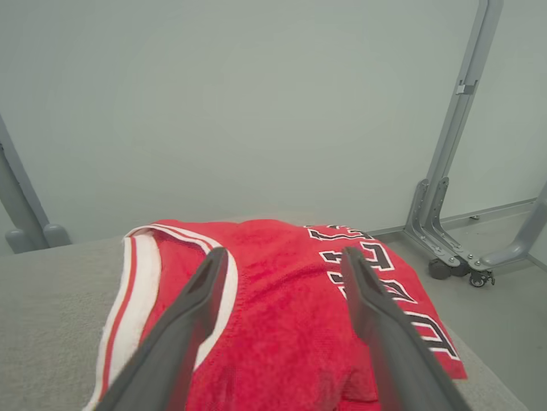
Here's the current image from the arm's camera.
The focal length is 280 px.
(1) depth of the surface at 380,43
In cm, please.
Solution: approximately 63.1 centimeters
(2) Next, the distance between the surface at 333,268 and the surface at 380,43. In cm, please.
Solution: approximately 62.4 centimeters
(3) Depth of the surface at 333,268 from the viewer? In cm, please.
Solution: approximately 18.8 centimeters
(4) Can you tell me whether the surface at 10,186 or the surface at 110,289 is closer to the camera?
Solution: the surface at 110,289
